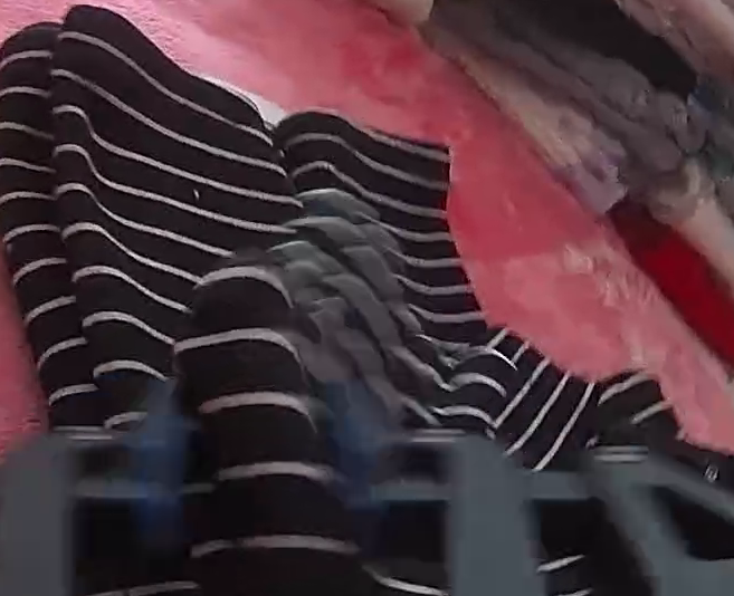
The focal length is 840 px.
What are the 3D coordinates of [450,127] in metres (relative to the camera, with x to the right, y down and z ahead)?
(0.050, -0.099, 0.481)

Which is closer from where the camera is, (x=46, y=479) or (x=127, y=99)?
(x=46, y=479)

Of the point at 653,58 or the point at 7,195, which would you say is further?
the point at 653,58

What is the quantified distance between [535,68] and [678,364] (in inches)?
9.40

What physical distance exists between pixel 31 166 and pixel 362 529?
0.137 m

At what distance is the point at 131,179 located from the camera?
201 mm

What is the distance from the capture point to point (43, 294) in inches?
6.96

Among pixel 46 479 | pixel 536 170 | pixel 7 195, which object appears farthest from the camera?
pixel 536 170

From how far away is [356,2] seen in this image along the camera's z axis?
1.645 ft

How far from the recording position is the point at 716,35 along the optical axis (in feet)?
1.822

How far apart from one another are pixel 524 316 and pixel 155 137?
0.239 metres

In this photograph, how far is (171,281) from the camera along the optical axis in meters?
0.188

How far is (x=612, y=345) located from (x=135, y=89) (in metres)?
0.348

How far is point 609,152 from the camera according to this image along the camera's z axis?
611 millimetres

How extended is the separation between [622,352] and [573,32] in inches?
9.25

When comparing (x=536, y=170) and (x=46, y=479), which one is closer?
(x=46, y=479)

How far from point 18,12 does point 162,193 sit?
9.9cm

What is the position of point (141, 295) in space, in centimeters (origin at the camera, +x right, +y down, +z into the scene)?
(-4.9, 0.0, 17.9)

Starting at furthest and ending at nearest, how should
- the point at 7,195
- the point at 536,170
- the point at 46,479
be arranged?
the point at 536,170 → the point at 7,195 → the point at 46,479

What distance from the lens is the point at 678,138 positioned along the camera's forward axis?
0.618m

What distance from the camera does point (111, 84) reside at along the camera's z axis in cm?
20.8

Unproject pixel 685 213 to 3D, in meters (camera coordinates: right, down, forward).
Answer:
(0.253, -0.061, 0.624)

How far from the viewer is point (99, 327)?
6.60 inches
